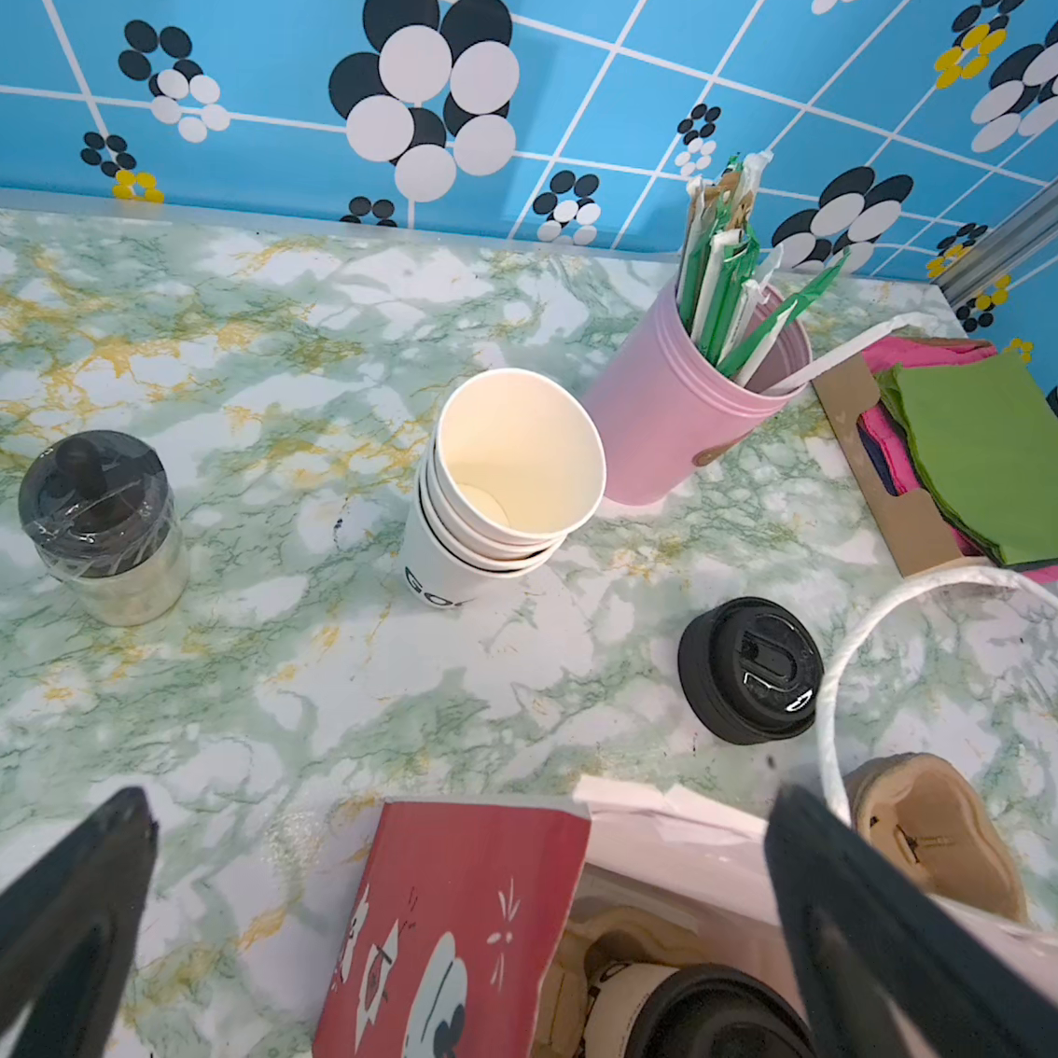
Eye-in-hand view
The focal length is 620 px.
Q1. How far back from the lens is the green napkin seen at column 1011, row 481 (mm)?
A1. 564 millimeters.

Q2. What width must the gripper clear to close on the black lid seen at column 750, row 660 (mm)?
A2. 92 millimeters.

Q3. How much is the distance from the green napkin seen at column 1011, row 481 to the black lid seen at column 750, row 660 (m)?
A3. 0.351 meters.

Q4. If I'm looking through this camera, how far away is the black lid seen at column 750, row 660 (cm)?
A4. 42.0 centimeters.

